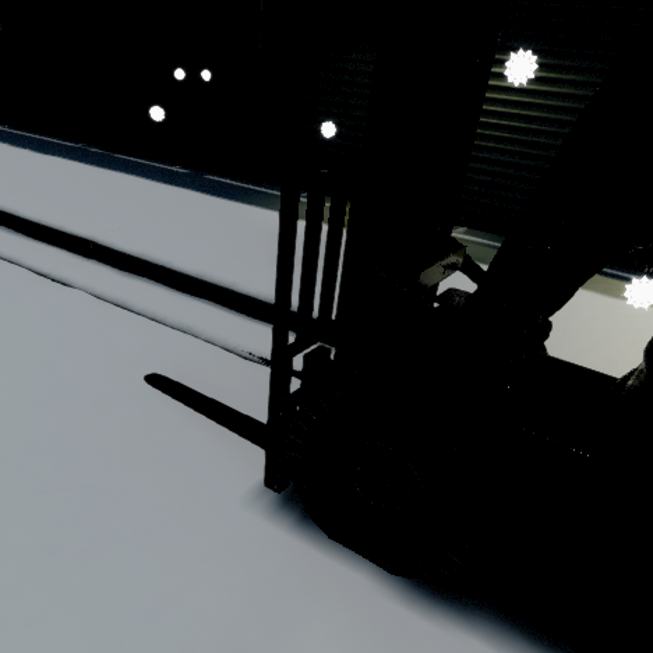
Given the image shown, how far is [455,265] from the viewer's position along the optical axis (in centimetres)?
188

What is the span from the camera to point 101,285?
352 cm

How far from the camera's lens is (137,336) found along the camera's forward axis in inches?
119

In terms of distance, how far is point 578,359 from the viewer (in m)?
2.85

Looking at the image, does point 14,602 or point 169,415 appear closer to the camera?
point 14,602

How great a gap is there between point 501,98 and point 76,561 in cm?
640

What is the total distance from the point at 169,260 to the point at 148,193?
2785mm

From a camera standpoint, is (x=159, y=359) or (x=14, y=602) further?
(x=159, y=359)

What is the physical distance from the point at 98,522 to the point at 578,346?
302cm

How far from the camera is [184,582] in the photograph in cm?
149

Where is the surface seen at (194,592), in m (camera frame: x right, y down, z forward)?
(-0.44, 0.90, 1.46)

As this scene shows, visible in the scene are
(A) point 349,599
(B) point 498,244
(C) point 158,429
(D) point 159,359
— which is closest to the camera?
(A) point 349,599

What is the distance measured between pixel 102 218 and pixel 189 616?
13.4 feet

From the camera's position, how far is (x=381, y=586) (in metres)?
1.54

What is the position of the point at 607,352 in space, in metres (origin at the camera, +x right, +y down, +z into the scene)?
(1.95, 0.18, 3.01)

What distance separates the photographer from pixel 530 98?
5605 millimetres

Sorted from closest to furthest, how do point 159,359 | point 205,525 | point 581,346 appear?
point 205,525, point 159,359, point 581,346

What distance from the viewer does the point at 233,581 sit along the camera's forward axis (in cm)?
151

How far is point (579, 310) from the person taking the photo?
12.3 ft

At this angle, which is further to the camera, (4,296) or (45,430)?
(4,296)

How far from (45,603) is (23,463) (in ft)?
2.39

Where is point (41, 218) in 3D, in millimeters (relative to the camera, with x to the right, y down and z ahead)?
(-2570, -959, 4227)

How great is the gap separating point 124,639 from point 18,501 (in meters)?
0.76
